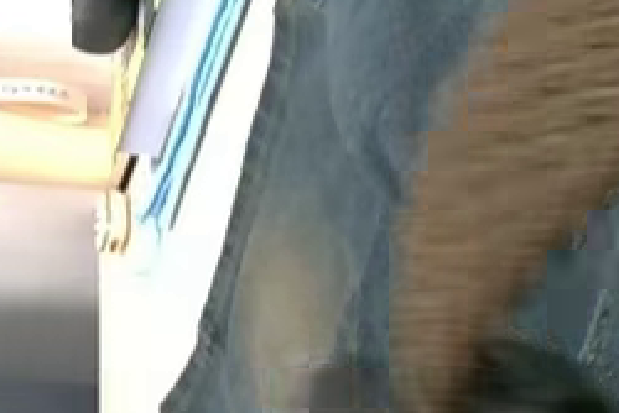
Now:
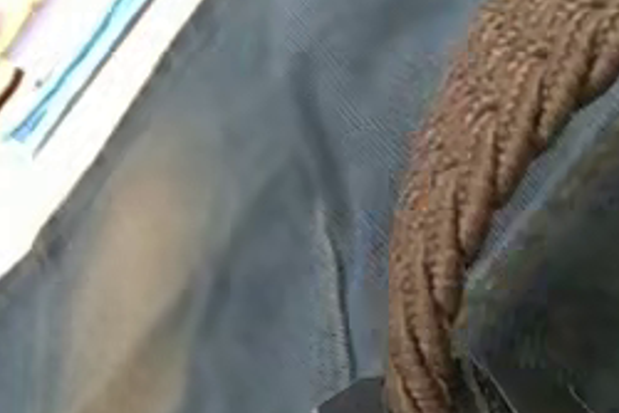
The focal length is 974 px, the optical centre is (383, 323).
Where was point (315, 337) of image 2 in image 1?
out of view
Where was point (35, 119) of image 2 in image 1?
[162, 197]
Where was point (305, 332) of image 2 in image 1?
hidden
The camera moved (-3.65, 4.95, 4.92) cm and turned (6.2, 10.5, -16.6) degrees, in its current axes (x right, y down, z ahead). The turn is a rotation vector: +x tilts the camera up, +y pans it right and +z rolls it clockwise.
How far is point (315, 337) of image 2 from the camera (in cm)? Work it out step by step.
In image 1: out of view, so can't triangulate
Estimated depth ~ 21.9 cm
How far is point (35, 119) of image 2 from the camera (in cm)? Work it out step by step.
In image 1: (162, 197)
Lens distortion: small
Corrected for the turn = (162, 197) rotated by (-6.2, -10.5, 16.6) degrees = (3, 211)
Disparity in y = 211 - 119 = 92 px
Pixels from centre = 211 - 323 = -112 px
Depth = (focal length * move down - pixels from centre * move ahead) / disparity = (974 * 4.95 - (-112) * 4.92) / 92 = (4821.3 - (-551.04)) / 92 = 5372.34 / 92 = 58.4 cm
